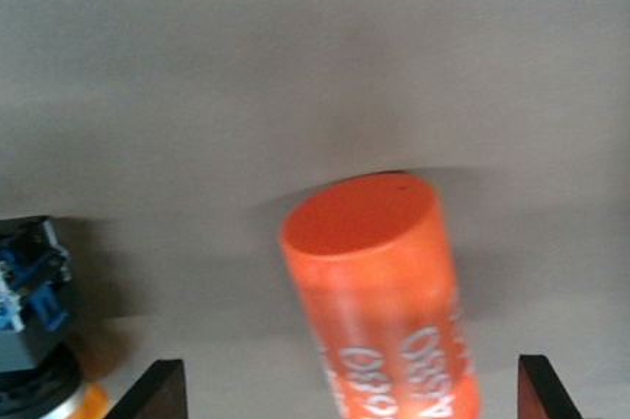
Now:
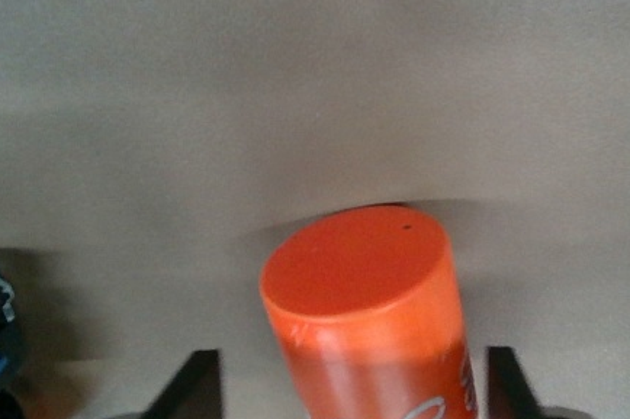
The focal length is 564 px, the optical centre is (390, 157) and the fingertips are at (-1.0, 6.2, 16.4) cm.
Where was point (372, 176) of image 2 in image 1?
[373, 147]
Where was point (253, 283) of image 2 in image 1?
[275, 239]
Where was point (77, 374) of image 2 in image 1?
[122, 330]
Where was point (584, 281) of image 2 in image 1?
[560, 239]
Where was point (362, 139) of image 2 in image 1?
[363, 117]
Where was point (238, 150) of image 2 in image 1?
[259, 127]
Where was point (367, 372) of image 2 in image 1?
[371, 303]
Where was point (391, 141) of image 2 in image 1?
[387, 117]
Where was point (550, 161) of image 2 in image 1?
[525, 132]
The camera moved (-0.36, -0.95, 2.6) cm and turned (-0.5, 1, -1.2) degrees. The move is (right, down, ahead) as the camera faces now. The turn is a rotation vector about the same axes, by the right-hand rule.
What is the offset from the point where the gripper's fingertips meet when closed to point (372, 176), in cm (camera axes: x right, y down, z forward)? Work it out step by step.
Match in image 1: (373, 147)
Lens distortion: small
Corrected for the turn = (373, 147) rotated by (0.5, -1, 1.2) degrees = (363, 142)
Shift in y = 142 − 176 = -34 px
Pixels from centre = 142 − 157 = -15 px
Depth = (focal length × move down − pixels from centre × move ahead) ÷ shift = (564 × (-0.95) − (-15) × 2.6) ÷ (-34) = (-535.8 − (-39)) ÷ (-34) = -496.8 ÷ (-34) = 14.6 cm
Right of the camera = (x − centre x) × depth ÷ focal length = (372 − 390) × 14.6 ÷ 564 = -0.5 cm
Down from the camera = (y − centre y) × depth ÷ focal length = (176 − 157) × 14.6 ÷ 564 = 0.5 cm
From the fingertips = (right, down, depth) − fingertips = (-0.5, 0.5, 14.6) − (-1.0, 6.2, 16.4) = (0.5, -5.7, -1.8) cm
Is that point where the fingertips would close? no
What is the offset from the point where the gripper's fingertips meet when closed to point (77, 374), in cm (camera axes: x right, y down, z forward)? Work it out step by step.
Match in image 1: (122, 330)
Lens distortion: small
Corrected for the turn = (122, 330) rotated by (0.5, -1, 1.2) degrees = (107, 320)
Shift in y = 320 − 374 = -54 px
Pixels from centre = 320 − 157 = 163 px
Depth = (focal length × move down − pixels from centre × move ahead) ÷ shift = (564 × (-0.95) − 163 × 2.6) ÷ (-54) = (-535.8 − 423.8) ÷ (-54) = -959.6 ÷ (-54) = 17.8 cm
Right of the camera ≈ -10.0 cm
Down from the camera ≈ 7.0 cm
From the fingertips = (right, down, depth) − fingertips = (-10.0, 7.0, 17.8) − (-1.0, 6.2, 16.4) = (-9.0, 0.8, 1.4) cm
Is that point where the fingertips would close? no
